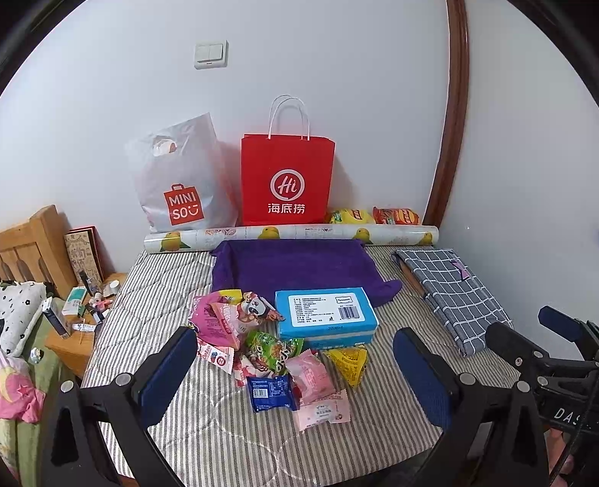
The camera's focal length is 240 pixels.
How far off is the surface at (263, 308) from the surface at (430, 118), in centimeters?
80.9 centimetres
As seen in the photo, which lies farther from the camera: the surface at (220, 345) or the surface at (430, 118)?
The surface at (430, 118)
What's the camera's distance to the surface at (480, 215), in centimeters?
60.9 centimetres
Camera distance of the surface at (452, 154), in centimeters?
67.6 centimetres
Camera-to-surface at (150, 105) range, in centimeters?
47.6 centimetres
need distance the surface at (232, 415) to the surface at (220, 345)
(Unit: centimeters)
10.7 centimetres
